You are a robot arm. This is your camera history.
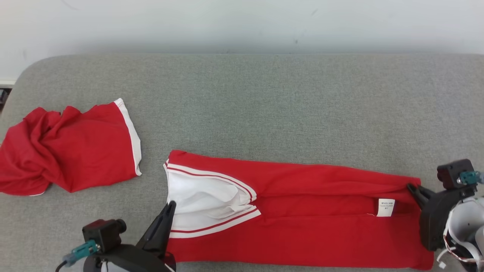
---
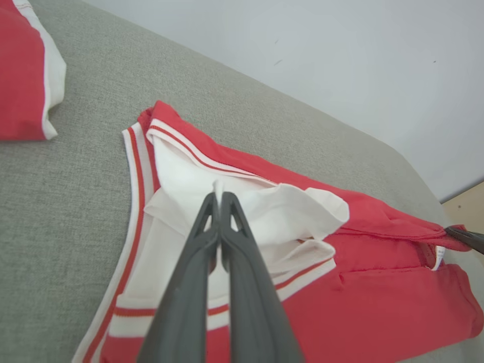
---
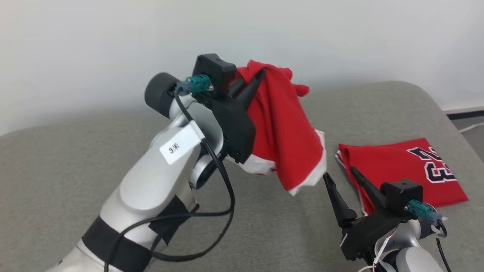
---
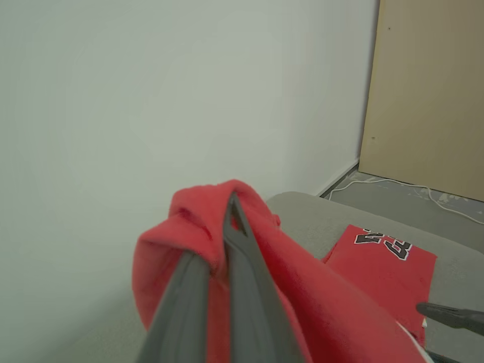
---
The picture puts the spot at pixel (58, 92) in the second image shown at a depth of 134 millimetres.
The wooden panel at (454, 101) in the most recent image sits 1045 millimetres from the camera.
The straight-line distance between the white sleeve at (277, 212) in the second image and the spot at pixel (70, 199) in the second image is 124 millimetres.
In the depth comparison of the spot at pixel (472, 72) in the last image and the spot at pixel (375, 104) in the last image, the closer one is the spot at pixel (472, 72) in the last image.
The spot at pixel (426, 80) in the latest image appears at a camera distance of 1081 millimetres.
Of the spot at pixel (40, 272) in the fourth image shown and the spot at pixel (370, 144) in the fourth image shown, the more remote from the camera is the spot at pixel (370, 144) in the fourth image shown.
